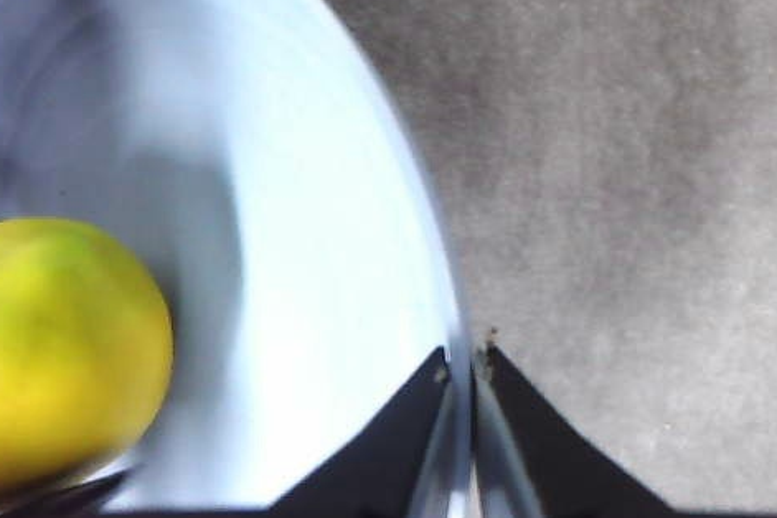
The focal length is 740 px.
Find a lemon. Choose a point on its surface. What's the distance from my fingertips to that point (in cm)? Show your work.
Where the fingertips would meet: pixel (471, 400), depth ≈ 12.3 cm
Lemon: pixel (30, 348), depth ≈ 15.4 cm
Ahead = object depth - fingertip depth = 15.4 - 12.3 = 3.1 cm
Right of the fingertips ≈ -9.1 cm
Down from the fingertips ≈ -0.3 cm
Straight-line distance = sqrt(ahead^2 + right^2 + down^2) = sqrt(3.1^2 + (-9.1)^2 + (-0.3)^2) = 9.6 cm
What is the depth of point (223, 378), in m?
0.182
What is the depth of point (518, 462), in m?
0.090
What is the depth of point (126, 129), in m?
0.188
